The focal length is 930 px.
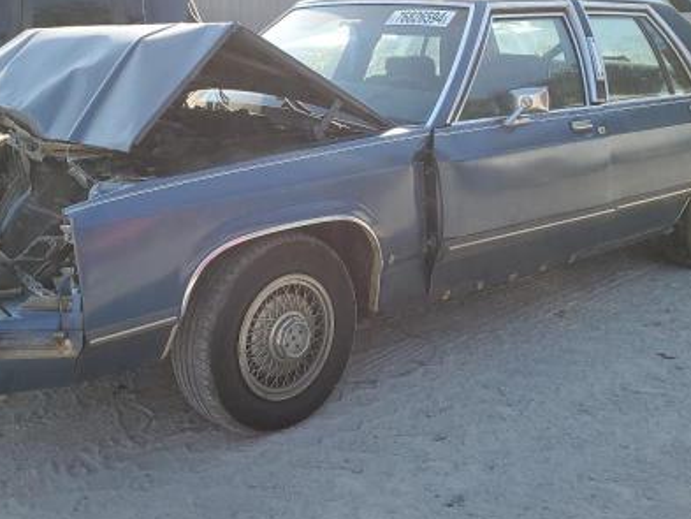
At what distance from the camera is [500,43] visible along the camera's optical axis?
14.6ft

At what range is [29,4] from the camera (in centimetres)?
721

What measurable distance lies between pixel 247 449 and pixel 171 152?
4.23 ft

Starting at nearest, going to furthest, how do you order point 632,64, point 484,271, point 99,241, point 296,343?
point 99,241, point 296,343, point 484,271, point 632,64

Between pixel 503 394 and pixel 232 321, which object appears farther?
pixel 503 394

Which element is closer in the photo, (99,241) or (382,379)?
(99,241)

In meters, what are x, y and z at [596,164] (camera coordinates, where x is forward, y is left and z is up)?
(4.76, -1.28, 0.49)

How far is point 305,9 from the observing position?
17.0 ft

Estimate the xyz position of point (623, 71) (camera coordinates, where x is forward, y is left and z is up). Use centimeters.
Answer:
(510, -153, 104)

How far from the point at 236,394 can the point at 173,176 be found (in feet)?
2.76

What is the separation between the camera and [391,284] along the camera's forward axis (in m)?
3.92

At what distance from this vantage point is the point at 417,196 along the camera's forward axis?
3928 mm

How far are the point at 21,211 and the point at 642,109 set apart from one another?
3266 mm

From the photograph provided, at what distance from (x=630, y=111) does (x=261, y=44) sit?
2331 millimetres

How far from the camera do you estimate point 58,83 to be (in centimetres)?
372

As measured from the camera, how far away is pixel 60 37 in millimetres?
4129

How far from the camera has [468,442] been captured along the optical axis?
3.68 m

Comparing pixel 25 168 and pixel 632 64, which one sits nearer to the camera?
pixel 25 168

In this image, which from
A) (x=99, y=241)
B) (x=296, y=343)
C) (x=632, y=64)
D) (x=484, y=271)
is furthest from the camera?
(x=632, y=64)

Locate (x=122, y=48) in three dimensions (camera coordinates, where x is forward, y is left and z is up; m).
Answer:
(3.69, 0.89, 0.84)

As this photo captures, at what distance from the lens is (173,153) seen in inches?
155

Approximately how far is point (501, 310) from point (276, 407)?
1861 millimetres

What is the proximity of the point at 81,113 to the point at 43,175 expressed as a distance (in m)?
0.61
